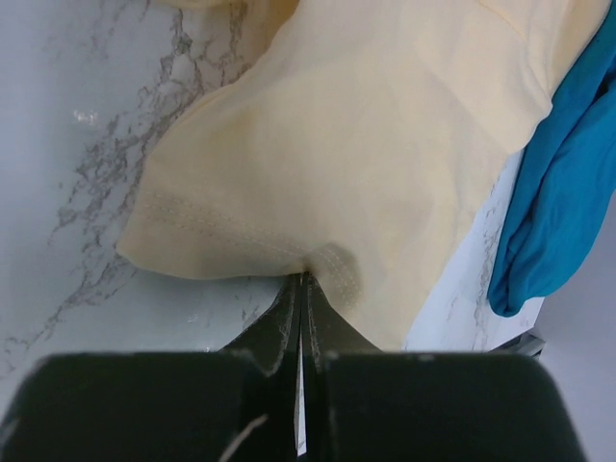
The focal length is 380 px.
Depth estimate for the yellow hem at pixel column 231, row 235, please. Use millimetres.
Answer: Around 125 mm.
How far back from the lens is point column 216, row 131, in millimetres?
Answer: 111 mm from the camera.
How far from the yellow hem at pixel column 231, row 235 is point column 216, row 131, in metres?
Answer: ~0.034 m
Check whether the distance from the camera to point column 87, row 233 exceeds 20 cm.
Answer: No.
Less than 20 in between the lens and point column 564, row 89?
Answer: Yes.
